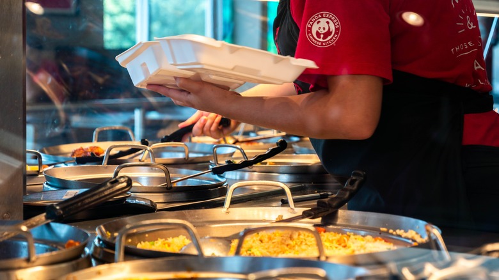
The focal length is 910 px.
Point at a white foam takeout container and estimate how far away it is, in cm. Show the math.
Position in the image: (206, 62)
Opposite edges: (116, 59), (315, 66)
Size in the image = √((315 − 116)² + (66 − 59)²) = 199 px
Physical size ≈ 33.0 cm
Distance from the camera = focal length × physical size / size in the image = 910 × 33.0 / 199 = 150.9 cm
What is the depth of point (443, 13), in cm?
175.1
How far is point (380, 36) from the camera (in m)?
1.637
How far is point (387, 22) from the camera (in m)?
1.657
